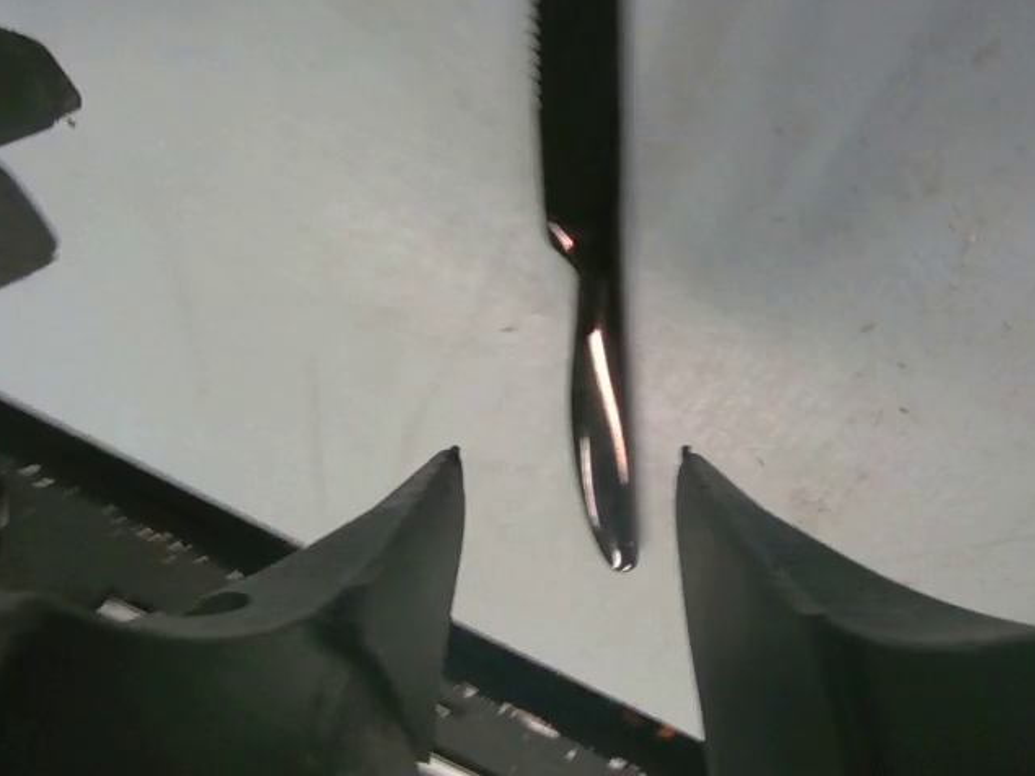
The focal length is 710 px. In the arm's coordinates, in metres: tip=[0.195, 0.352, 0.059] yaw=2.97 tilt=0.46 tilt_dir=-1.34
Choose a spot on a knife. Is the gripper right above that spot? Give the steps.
Knife: pixel (582, 38)
Spot straight below the gripper: (602, 371)
Offset right in the picture ≈ -0.006 m
Offset up in the picture ≈ 0.081 m
Picture right, in the arm's axes = (cos(yaw), sin(yaw)) = (cos(2.97), sin(2.97)) = (-0.985, 0.171)
Picture up, in the arm's axes = (-sin(yaw), cos(yaw)) = (-0.171, -0.985)
Move = offset right · picture right + offset up · picture up = -0.006 · (-0.985, 0.171) + 0.081 · (-0.171, -0.985) = (-0.008, -0.081) m
Goal = tip + move = (0.195, 0.352) + (-0.008, -0.081) = (0.187, 0.271) m
Length of the move = √((-0.008)² + (-0.081)²) = 0.081 m
Lined up (within 0.02 m)? 0.081 ≥ 0.02, so no
